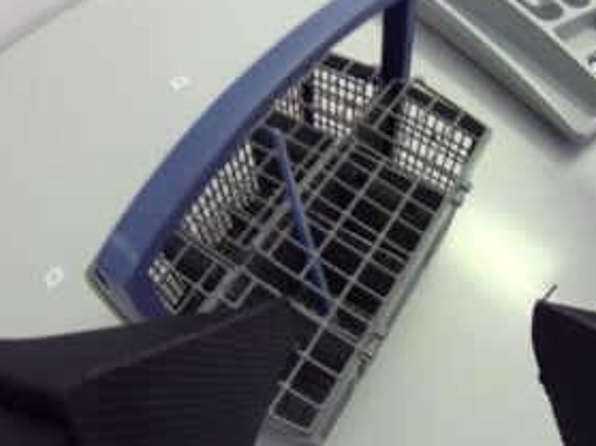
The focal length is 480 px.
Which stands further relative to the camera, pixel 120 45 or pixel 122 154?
pixel 120 45

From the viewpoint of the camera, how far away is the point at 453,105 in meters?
0.291

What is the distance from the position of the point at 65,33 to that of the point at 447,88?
1.608ft

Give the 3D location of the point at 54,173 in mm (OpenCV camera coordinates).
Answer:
(-247, -43, 440)

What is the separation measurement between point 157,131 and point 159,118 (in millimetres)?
17

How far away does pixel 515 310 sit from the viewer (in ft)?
1.127

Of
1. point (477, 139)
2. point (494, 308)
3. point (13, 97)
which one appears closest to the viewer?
point (477, 139)

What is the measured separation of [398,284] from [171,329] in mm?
179

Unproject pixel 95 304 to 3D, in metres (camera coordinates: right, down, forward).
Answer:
(-0.170, 0.067, 0.372)

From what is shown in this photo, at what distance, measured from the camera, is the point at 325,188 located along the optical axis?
26.3 centimetres

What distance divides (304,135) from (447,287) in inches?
6.52

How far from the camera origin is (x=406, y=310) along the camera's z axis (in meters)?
0.352

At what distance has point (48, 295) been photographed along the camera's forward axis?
0.377 m

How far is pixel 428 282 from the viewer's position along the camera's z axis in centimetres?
36.2

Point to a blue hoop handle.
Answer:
(246, 90)

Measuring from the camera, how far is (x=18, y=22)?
55.8 centimetres

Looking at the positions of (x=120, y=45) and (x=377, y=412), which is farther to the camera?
(x=120, y=45)

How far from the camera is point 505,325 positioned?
338 millimetres

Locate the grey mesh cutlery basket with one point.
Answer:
(366, 190)
